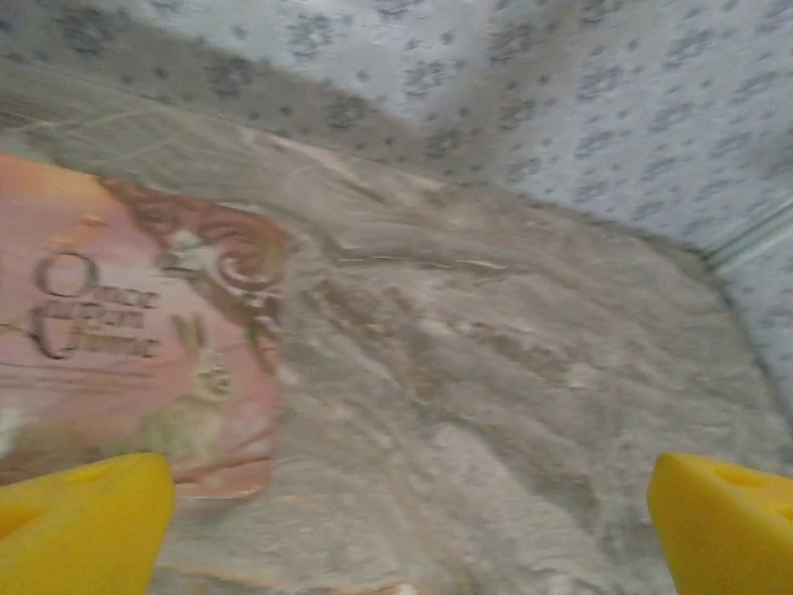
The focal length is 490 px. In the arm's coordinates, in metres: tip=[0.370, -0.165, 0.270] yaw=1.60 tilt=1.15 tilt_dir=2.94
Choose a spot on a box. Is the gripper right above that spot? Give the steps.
Box: at (136, 335)
Going straight down, the gripper lands: below the picture
Offset right in the picture ≈ -0.074 m
Offset up in the picture ≈ 0.105 m
Picture right, in the arm's axes = (cos(yaw), sin(yaw)) = (cos(1.60), sin(1.60)) = (-0.029, 1.000)
Picture up, in the arm's axes = (-sin(yaw), cos(yaw)) = (-1.000, -0.029)
Move = offset right × picture right + offset up × picture up = -0.074 × (-0.029, 1.000) + 0.105 × (-1.000, -0.029) = (-0.103, -0.077) m
Target = tip + move = (0.370, -0.165) + (-0.103, -0.077) = (0.267, -0.242) m
Length of the move = √((-0.103)² + (-0.077)²) = 0.129 m
Lined up (within 0.02 m)? 0.129 ≥ 0.02, so no
